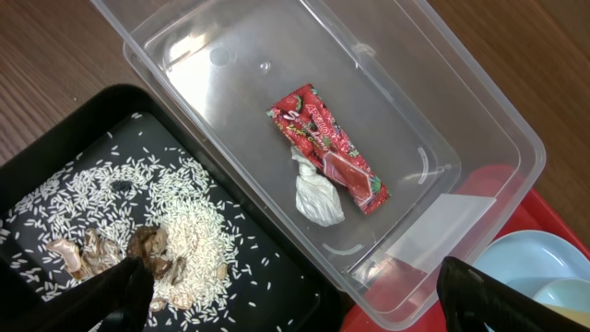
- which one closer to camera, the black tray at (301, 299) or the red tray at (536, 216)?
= black tray
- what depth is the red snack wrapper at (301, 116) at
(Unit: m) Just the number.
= 0.281
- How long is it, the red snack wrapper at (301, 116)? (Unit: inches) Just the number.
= 5.3
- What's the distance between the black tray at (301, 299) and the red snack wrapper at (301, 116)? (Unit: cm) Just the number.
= 17.1
